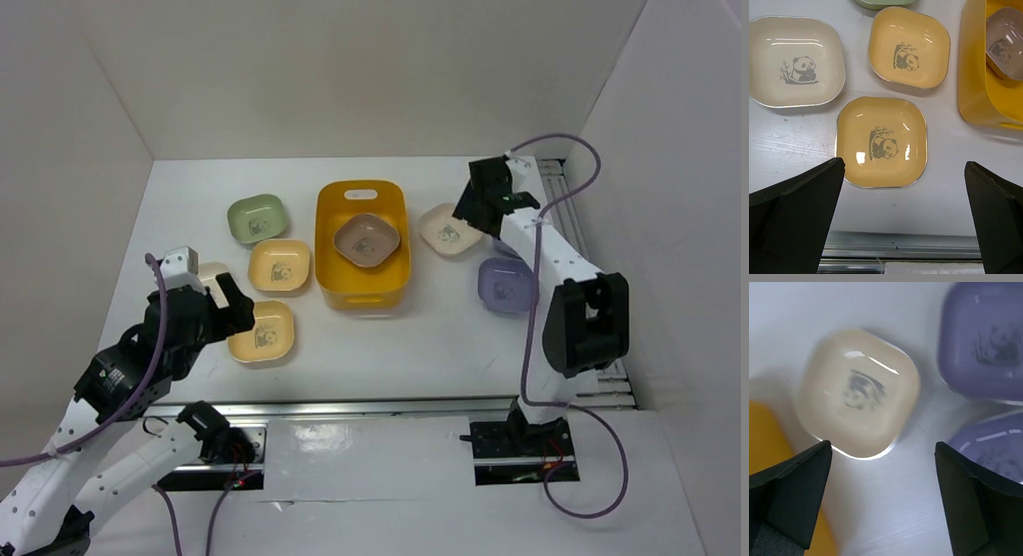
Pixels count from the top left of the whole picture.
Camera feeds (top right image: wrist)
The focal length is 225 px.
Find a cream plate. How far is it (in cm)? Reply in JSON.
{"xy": [791, 61], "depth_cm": 36.2}
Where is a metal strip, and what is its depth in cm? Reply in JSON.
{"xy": [901, 251], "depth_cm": 38.1}
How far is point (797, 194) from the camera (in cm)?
9.1
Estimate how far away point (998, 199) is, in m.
0.091
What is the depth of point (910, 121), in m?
0.394
